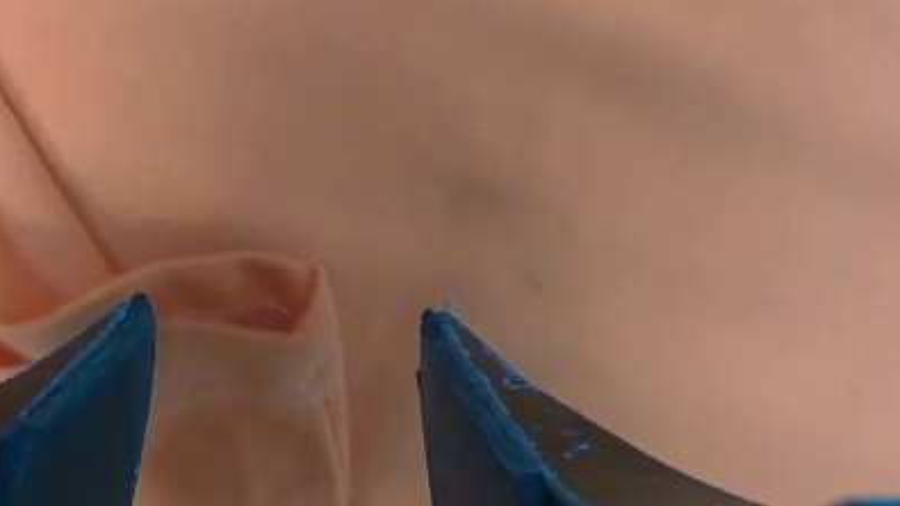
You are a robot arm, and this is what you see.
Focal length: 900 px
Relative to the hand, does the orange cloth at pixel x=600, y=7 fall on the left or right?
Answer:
Right, no doubt.
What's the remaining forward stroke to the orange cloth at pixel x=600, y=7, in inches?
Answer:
Roughly 2.4 in.
